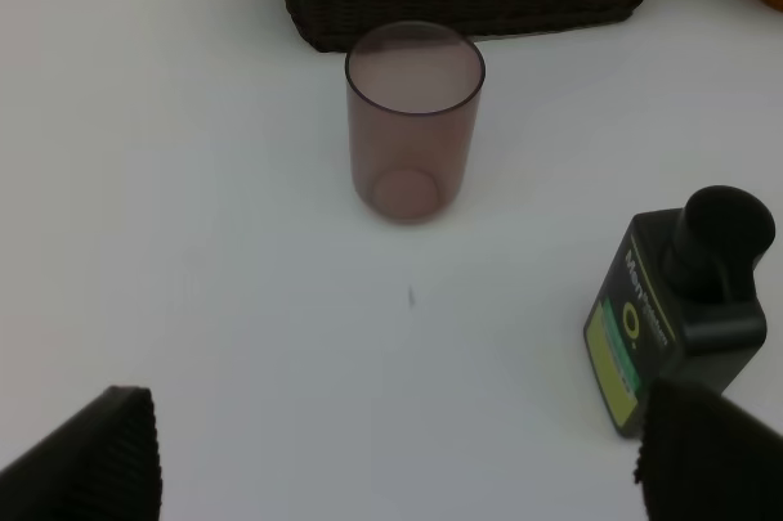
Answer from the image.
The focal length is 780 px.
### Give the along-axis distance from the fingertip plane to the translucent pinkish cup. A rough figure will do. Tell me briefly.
24 centimetres or so.

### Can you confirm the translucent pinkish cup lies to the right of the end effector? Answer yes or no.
yes

